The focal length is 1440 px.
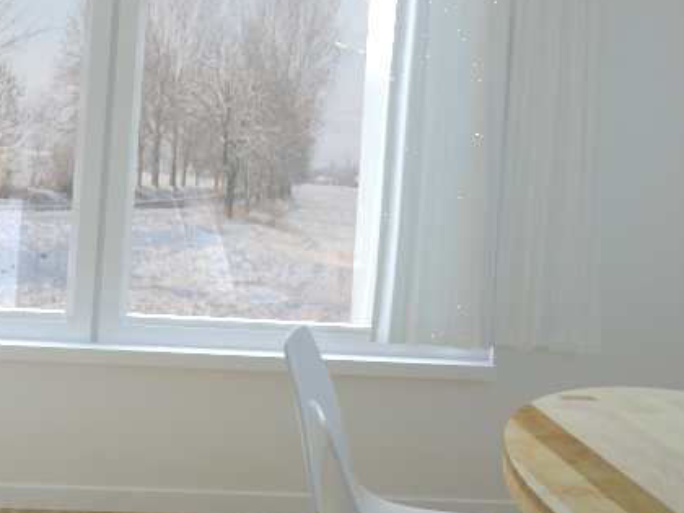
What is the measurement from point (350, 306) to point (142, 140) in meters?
0.92

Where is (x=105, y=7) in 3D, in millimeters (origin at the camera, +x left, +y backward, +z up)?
(799, -4772, 835)

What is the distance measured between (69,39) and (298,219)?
100cm

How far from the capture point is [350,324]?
200 inches

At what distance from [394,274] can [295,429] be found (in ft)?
2.06

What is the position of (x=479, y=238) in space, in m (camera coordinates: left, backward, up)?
(-0.46, -4.89, 0.06)

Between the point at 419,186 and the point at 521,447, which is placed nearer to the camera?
the point at 521,447

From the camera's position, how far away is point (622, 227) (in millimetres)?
5114

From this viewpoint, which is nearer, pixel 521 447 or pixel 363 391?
pixel 521 447

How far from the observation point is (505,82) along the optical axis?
488cm

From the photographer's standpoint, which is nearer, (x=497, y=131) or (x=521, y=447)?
(x=521, y=447)

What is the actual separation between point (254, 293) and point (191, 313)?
9.0 inches

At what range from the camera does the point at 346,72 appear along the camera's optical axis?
4976 millimetres

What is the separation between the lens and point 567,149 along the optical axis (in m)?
4.97

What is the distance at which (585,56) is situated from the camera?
4958 millimetres

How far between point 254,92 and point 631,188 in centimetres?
135

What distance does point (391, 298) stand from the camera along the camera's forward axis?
4.90 metres

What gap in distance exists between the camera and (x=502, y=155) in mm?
4904

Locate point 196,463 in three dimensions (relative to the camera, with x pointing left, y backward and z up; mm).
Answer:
(493, -4959, -687)

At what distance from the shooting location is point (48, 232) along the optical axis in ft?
16.0

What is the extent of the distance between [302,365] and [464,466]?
1882 millimetres
